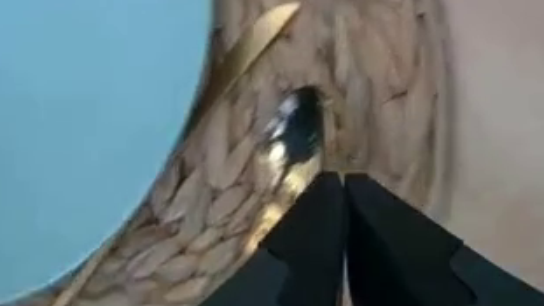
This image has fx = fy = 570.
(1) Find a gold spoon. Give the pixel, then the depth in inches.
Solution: (x=292, y=128), 8.5 inches
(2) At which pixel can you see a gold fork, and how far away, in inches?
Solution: I don't see any gold fork in this image.
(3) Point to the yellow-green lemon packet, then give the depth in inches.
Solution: There isn't a yellow-green lemon packet in this view.
